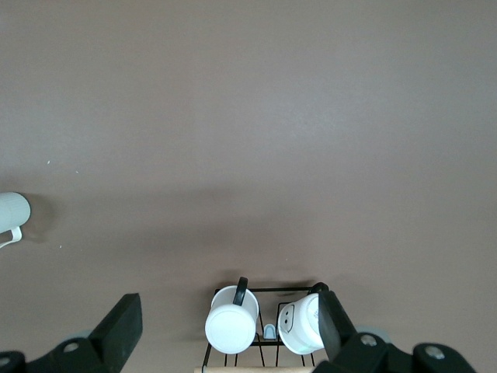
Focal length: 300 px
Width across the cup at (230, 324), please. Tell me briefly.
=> In reality, the cup at (230, 324) is 8.4 cm wide.
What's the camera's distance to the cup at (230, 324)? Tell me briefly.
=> The cup at (230, 324) appears at a camera distance of 51.6 cm.
